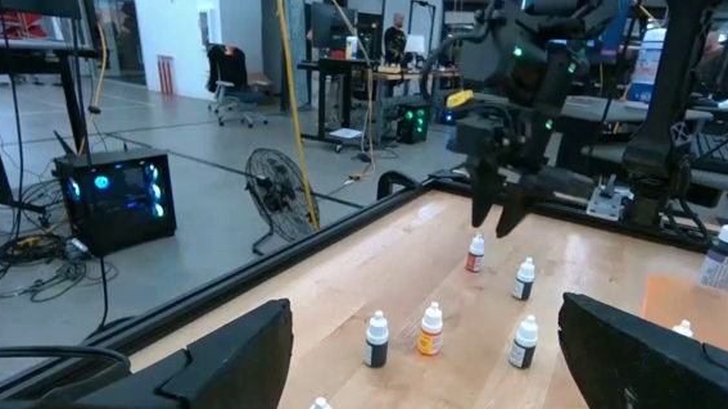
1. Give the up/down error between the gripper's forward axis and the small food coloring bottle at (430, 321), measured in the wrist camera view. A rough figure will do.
Down: 139 millimetres.
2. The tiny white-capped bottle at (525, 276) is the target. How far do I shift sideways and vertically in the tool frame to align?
Right: 144 millimetres, then down: 145 millimetres.
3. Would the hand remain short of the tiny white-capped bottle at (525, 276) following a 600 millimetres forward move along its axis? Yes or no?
No.
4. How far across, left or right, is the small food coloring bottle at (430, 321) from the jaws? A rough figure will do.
Right: 29 millimetres.
